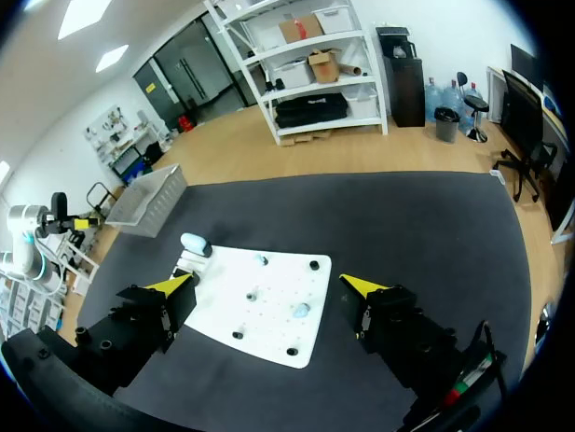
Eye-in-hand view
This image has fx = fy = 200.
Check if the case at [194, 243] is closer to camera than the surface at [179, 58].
yes
